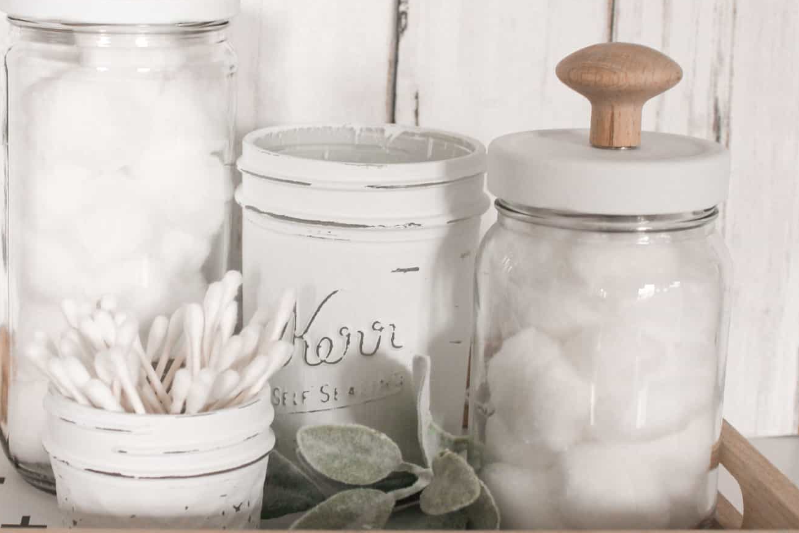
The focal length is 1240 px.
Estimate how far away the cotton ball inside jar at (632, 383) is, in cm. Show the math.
Edge pixels: (564, 354), (678, 354)
True span ≈ 4.6 cm
Span in pixels = 678 − 564 = 114 px
Distance from the camera = focal length × true span ÷ span in pixels = 1240 × 4.6 ÷ 114 = 50.0 cm
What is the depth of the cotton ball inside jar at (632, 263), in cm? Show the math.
Edge pixels: (567, 256), (684, 256)
True span ≈ 4.8 cm
Span in pixels = 684 − 567 = 117 px
Distance from the camera = focal length × true span ÷ span in pixels = 1240 × 4.8 ÷ 117 = 50.9 cm
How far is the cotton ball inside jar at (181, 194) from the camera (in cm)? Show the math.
Edge pixels: (142, 184), (231, 184)
True span ≈ 4.4 cm
Span in pixels = 231 − 142 = 89 px
Distance from the camera = focal length × true span ÷ span in pixels = 1240 × 4.4 ÷ 89 = 61.3 cm
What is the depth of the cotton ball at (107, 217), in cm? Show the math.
Edge pixels: (61, 217), (151, 217)
True span ≈ 4.3 cm
Span in pixels = 151 − 61 = 90 px
Distance from the camera = focal length × true span ÷ span in pixels = 1240 × 4.3 ÷ 90 = 59.2 cm
